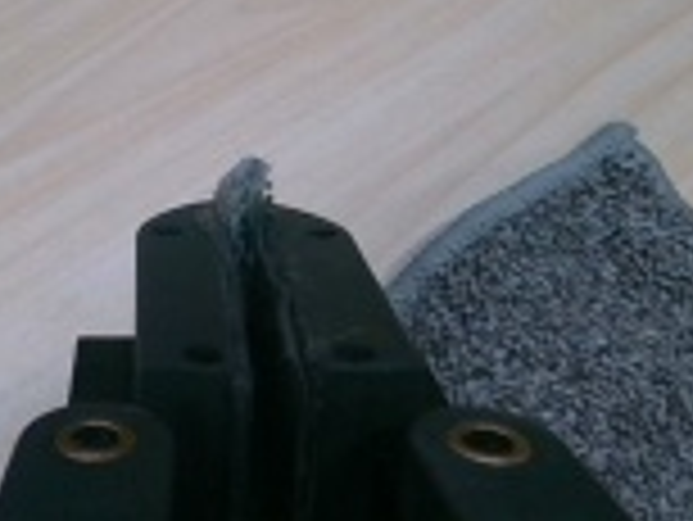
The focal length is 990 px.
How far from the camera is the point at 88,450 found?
0.072 meters

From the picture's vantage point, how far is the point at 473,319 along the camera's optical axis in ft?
0.666

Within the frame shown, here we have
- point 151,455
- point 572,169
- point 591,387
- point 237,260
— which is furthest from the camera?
point 572,169

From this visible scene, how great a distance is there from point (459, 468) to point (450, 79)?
16.9 centimetres

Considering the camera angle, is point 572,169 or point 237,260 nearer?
point 237,260

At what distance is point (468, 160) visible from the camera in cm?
22.3

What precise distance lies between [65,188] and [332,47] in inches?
2.82

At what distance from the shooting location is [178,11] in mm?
236

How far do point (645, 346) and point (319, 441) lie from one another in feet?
0.446

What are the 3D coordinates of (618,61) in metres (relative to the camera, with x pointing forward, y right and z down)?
(0.240, 0.060, -0.046)

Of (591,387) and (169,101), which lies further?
(169,101)

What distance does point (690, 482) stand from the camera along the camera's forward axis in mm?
192

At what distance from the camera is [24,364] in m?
0.189

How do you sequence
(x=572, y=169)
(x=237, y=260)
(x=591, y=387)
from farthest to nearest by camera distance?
(x=572, y=169)
(x=591, y=387)
(x=237, y=260)

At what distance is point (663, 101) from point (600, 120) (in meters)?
0.015

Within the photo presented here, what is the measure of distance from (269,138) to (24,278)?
2.46 inches

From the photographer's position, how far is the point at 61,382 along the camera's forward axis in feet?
0.615

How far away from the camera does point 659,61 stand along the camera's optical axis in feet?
0.789

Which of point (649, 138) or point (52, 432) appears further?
point (649, 138)

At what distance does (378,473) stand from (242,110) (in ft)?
0.496

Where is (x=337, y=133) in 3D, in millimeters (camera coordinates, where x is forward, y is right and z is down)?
(223, -3, -28)

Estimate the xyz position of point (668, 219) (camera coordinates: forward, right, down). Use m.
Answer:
(0.219, 0.064, -0.009)

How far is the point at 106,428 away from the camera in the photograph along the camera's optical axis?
74 millimetres
